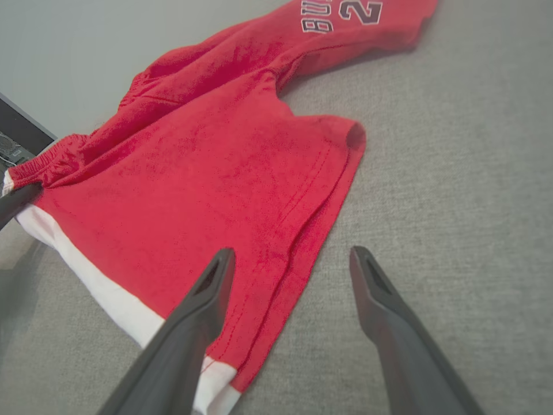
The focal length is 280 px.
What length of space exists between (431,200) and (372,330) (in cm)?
6.6

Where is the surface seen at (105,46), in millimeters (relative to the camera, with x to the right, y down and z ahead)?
(-403, -378, 667)

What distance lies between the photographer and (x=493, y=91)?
5.28 inches

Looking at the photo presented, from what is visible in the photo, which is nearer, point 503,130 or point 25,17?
point 503,130

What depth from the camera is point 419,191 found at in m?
0.124

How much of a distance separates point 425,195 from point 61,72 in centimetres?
92.5

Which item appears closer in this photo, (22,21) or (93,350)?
(93,350)

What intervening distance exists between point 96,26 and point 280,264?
0.772m

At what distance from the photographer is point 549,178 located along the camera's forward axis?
102 mm

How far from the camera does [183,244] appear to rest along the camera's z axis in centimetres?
16.4

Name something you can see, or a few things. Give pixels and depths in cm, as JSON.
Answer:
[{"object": "hem", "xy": [294, 254], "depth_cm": 13.5}]

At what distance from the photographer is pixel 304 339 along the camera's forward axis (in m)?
0.118

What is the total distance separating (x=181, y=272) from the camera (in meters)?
0.153

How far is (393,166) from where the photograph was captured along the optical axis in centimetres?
13.6

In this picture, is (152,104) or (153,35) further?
(153,35)

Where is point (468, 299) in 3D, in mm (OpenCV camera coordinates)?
(67, 32, 97)

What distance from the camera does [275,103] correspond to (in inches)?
7.28

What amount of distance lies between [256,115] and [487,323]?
160 mm
